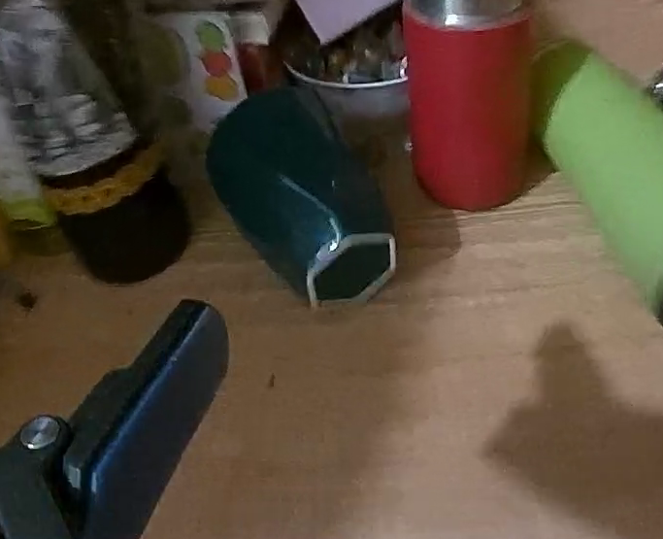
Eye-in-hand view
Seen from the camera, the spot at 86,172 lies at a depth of 246 mm.
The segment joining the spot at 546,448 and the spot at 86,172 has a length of 217 mm.
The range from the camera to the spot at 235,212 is 272 mm.
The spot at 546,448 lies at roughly 206 mm from the camera.
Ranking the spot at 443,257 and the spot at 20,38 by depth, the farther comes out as the spot at 443,257.
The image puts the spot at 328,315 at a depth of 271 mm.
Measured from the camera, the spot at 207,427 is 239 mm away.
